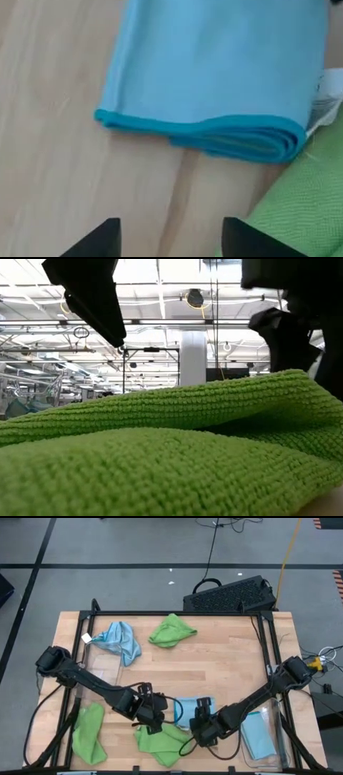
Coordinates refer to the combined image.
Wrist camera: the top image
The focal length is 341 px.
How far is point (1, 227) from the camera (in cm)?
21.6
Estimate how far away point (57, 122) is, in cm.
22.4
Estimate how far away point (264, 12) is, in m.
0.21
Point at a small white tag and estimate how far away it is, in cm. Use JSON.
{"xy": [328, 94], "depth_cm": 18.9}
